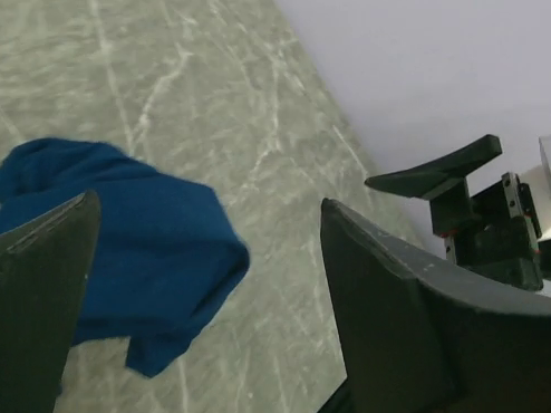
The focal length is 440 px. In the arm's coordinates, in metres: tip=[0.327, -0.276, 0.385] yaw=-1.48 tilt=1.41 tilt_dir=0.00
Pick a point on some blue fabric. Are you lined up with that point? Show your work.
Blue fabric: pixel (172, 258)
Going straight down, the gripper lands at: (40, 326)
Gap right in the image: about 0.099 m
Gap up in the image: about 0.062 m
Image right, in the arm's axes = (cos(yaw), sin(yaw)) = (cos(-1.48), sin(-1.48)) = (0.091, -0.996)
Image up, in the arm's axes = (-sin(yaw), cos(yaw)) = (0.996, 0.091)
Move = gap right * image right + gap up * image up = 0.099 * (0.091, -0.996) + 0.062 * (0.996, 0.091) = (0.071, -0.093) m
Goal = tip + move = (0.327, -0.276) + (0.071, -0.093) = (0.398, -0.369) m
Distance to move = sqrt(0.071^2 + (-0.093)^2) = 0.117 m
Lined up (within 0.02 m)? 0.117 >= 0.02, so no
